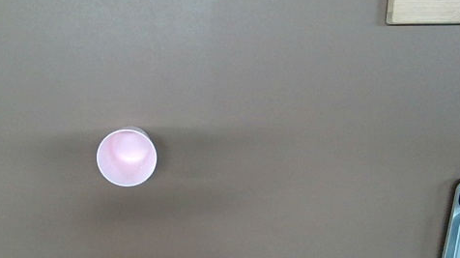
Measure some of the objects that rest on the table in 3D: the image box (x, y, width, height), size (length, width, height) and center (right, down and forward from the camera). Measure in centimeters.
white cup: [97, 127, 60, 59]; [7.3, 7.2, 5.9]; [-14.3, 3.8, 51.1] cm

